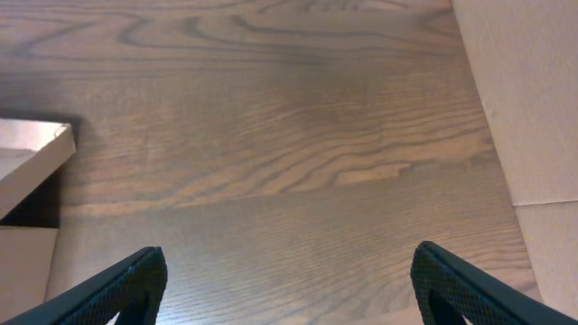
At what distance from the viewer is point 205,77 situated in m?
0.432

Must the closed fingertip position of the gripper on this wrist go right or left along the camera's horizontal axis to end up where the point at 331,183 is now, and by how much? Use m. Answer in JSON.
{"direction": "right", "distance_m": 0.065}

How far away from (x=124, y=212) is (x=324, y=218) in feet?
0.871

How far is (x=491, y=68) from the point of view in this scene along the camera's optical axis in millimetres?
463

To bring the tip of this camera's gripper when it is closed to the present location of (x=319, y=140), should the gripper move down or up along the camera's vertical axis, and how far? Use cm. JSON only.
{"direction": "up", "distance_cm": 6.6}

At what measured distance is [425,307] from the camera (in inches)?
3.41

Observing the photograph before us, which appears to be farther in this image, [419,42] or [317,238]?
[419,42]

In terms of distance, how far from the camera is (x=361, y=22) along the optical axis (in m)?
0.488

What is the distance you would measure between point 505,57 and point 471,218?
0.249 metres

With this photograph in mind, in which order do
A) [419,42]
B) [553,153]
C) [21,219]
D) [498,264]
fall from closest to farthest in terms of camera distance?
[21,219] → [553,153] → [498,264] → [419,42]

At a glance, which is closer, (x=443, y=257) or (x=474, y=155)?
(x=443, y=257)

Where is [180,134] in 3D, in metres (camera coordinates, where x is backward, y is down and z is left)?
(-0.409, -0.037, 0.148)

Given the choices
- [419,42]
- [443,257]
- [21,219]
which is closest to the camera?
[443,257]

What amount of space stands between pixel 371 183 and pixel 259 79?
227 millimetres

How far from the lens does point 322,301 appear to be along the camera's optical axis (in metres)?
0.384

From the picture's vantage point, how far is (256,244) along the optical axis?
389mm

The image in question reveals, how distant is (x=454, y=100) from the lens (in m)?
0.479

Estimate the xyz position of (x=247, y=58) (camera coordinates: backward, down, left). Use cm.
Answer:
(-44.7, -15.7, 6.0)

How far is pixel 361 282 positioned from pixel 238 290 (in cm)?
16.4

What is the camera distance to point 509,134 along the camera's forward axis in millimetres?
445

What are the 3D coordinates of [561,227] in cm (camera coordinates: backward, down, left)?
(-39.2, 9.0, -37.1)

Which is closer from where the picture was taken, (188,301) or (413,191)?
(188,301)

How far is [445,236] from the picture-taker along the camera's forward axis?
0.426 m

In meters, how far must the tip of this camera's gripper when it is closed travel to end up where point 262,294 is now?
0.315

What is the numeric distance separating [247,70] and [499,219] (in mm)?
447

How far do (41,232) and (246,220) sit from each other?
0.242 m

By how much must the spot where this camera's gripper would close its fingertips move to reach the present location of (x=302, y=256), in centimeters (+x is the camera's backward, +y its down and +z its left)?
(-29.9, 9.4, -2.1)
